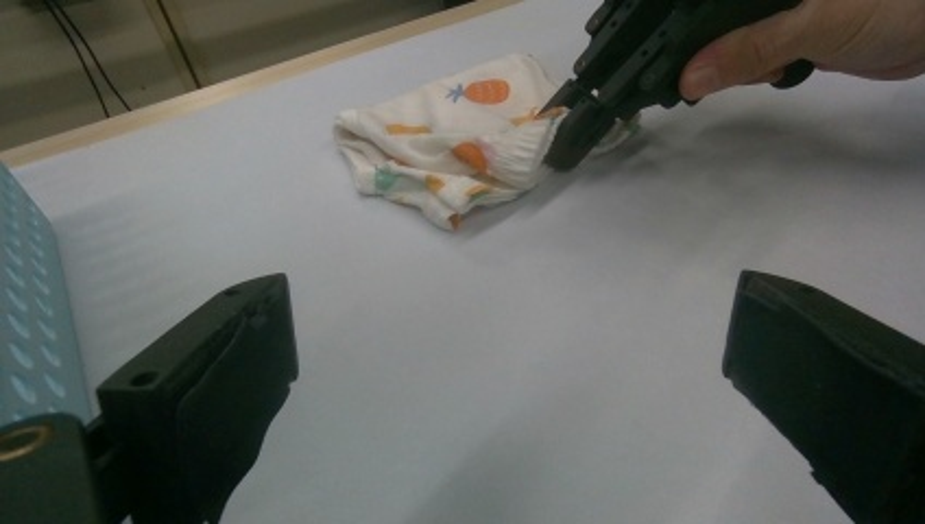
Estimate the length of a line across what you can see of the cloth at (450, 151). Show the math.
Physical size ≈ 11.6 cm
Opposite edges: (357, 183), (564, 114)
Size in pixels = √((564 − 357)² + (183 − 114)²) = 218 px
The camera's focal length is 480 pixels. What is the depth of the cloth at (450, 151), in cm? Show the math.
Distance from the camera = focal length × physical size ÷ size in pixels = 480 × 11.6 ÷ 218 = 25.5 cm
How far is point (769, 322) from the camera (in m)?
0.08
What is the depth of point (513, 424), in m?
0.16
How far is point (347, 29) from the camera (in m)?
1.53
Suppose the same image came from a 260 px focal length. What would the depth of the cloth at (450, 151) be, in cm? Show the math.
Distance from the camera = focal length × physical size ÷ size in pixels = 260 × 11.6 ÷ 218 = 13.8 cm
